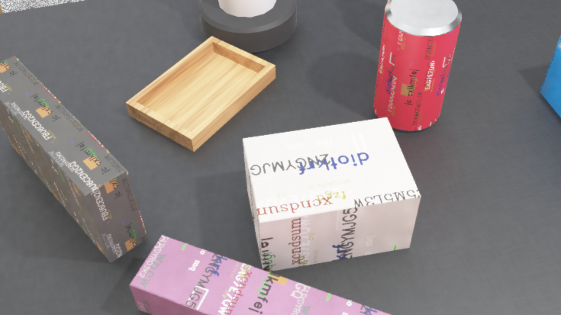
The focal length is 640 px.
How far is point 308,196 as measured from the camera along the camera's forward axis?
48.1 centimetres

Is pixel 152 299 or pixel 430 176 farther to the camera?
pixel 430 176

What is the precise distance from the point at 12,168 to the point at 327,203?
314 mm

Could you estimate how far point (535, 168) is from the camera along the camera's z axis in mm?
587

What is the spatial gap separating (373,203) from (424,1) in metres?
0.198

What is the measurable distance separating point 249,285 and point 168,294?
0.193 ft

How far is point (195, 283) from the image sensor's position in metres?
0.468

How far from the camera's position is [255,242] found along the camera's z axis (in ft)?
1.766

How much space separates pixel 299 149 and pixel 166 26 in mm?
313

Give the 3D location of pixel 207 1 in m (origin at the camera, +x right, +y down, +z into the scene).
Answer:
(-0.082, -0.175, 0.716)

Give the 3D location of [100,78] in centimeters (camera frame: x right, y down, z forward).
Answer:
(-19.4, -8.5, 68.5)

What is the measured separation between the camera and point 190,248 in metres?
0.489

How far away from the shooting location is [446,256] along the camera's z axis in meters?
0.525

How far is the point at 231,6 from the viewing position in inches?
27.17

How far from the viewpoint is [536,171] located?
1.917ft

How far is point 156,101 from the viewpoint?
2.145 ft

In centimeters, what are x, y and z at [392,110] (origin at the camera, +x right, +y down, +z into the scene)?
(10.7, -4.4, 60.5)

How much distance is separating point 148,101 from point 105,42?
12.5 cm

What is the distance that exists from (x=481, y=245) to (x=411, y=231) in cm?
6.6
